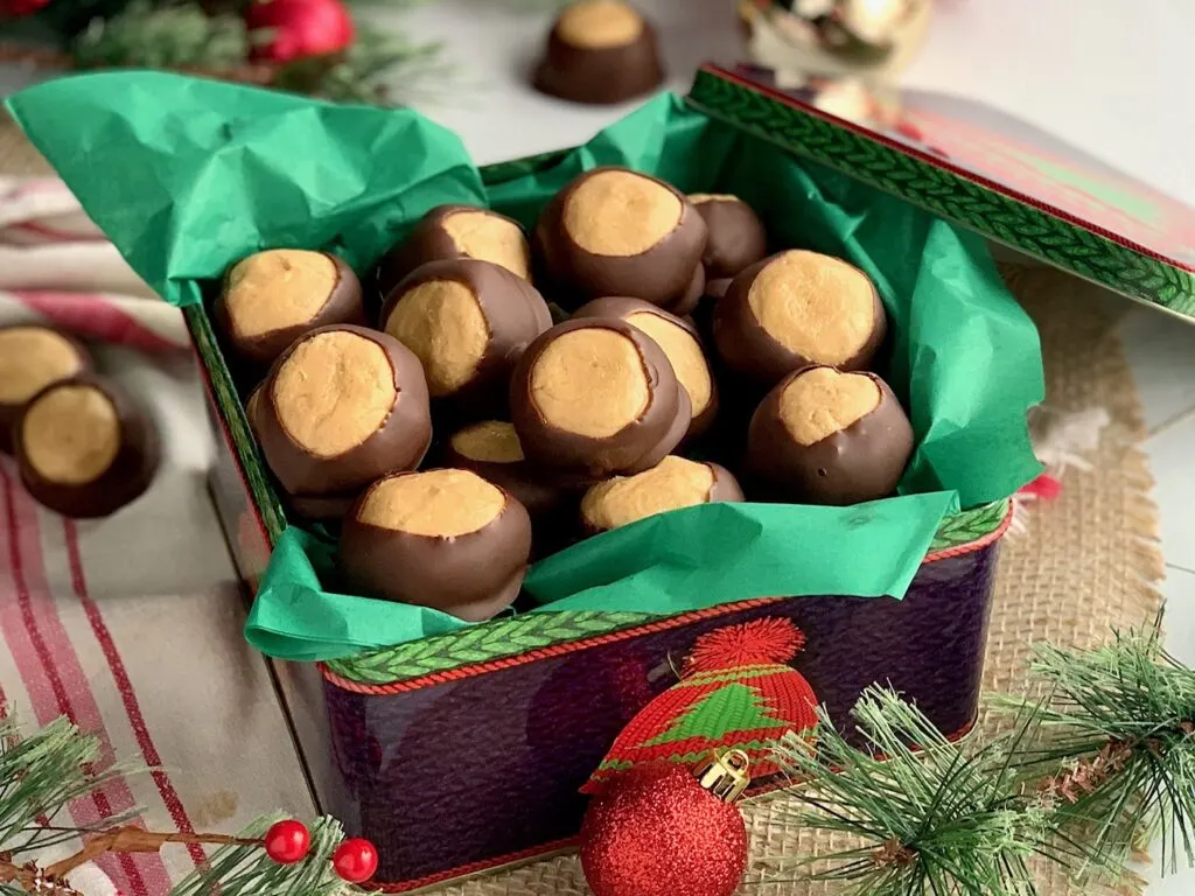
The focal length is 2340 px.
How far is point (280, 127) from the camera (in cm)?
51.2
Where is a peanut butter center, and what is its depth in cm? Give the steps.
Pixel: (433, 503)
Endpoints: (361, 505), (505, 501)
Span in pixels = sqrt((505 - 361)^2 + (505 - 501)^2) = 144 px
Physical span: about 2.6 cm
Distance = focal length * physical span / span in pixels = 2340 * 2.6 / 144 = 42.2 cm
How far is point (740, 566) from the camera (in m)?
0.414
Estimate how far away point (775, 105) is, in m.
0.523
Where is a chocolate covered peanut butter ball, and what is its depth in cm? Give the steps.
Pixel: (437, 544)
Endpoints: (341, 532), (530, 553)
Span in pixels = sqrt((530 - 341)^2 + (553 - 532)^2) = 190 px
Physical span: about 3.4 cm
Distance = focal length * physical span / span in pixels = 2340 * 3.4 / 190 = 41.9 cm
